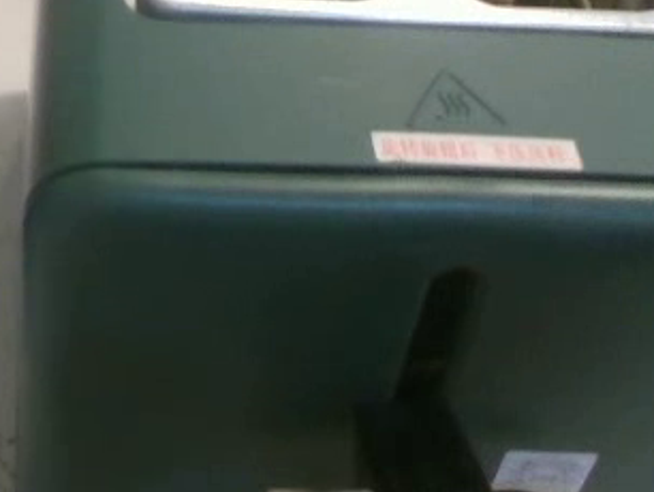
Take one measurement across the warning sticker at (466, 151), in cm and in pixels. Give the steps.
True size ≈ 3.0 cm
Endpoints: (372, 147), (579, 156)
Size in the image = √((579 − 372)² + (156 − 147)²) = 207 px
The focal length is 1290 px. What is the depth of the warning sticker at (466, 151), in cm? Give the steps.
Distance = focal length × true size ÷ size in the image = 1290 × 3.0 ÷ 207 = 18.7 cm
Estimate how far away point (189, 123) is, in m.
0.182
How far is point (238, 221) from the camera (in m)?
0.176
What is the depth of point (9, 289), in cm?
37.0
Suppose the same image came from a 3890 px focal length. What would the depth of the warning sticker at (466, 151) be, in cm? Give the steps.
Distance = focal length × true size ÷ size in the image = 3890 × 3.0 ÷ 207 = 56.4 cm
